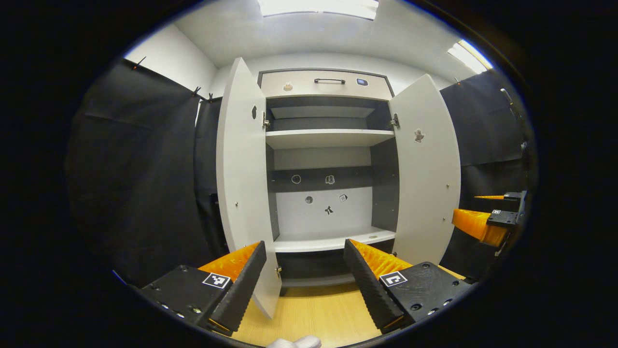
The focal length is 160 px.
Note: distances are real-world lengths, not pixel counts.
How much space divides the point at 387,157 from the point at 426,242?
393 mm

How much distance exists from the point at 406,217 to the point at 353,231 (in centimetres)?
32.3

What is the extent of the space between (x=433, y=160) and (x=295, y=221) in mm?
619

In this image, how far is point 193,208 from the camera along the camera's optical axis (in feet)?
2.979

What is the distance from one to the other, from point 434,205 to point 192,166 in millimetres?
1389

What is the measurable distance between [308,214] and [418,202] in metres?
0.478

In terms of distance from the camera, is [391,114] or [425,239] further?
[391,114]

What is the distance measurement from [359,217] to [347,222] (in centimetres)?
6.7

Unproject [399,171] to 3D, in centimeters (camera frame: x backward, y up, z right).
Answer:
(-47.8, 2.1, 32.0)

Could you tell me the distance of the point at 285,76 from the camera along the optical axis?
1.351 feet

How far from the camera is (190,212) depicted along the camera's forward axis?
34.25 inches

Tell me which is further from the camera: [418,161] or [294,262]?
[294,262]

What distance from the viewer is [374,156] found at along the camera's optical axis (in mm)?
674

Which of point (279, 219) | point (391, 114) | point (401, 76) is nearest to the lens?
point (391, 114)

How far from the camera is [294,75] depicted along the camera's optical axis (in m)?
0.414

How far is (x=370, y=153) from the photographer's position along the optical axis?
0.726 metres

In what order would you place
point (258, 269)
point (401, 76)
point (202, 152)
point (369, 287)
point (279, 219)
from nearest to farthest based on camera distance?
point (369, 287), point (258, 269), point (279, 219), point (202, 152), point (401, 76)

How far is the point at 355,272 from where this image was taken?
0.324ft

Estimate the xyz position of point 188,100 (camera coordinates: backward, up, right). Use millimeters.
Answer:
(-836, 712, -993)

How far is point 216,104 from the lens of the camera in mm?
1002

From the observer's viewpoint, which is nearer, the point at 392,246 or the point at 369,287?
the point at 369,287

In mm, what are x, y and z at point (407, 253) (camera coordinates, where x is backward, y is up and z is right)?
(-370, -287, 327)

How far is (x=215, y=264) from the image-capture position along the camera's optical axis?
0.083 metres
